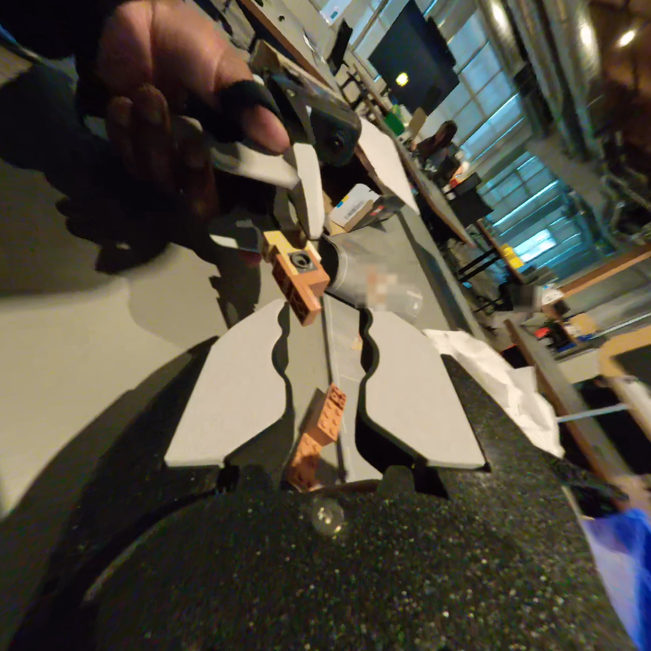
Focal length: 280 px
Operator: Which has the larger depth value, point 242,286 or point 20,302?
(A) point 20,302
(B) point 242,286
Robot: (B) point 242,286
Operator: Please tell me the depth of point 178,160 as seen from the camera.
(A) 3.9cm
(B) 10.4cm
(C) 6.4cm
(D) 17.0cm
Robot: (D) 17.0cm
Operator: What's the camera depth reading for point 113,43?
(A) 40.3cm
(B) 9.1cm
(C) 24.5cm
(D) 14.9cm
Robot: (D) 14.9cm
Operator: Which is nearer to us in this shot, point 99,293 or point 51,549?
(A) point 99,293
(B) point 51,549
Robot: (B) point 51,549
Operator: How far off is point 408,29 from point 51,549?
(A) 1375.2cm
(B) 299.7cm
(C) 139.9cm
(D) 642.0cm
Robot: (D) 642.0cm
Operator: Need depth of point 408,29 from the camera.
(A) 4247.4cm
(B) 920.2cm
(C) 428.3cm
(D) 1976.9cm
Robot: (C) 428.3cm
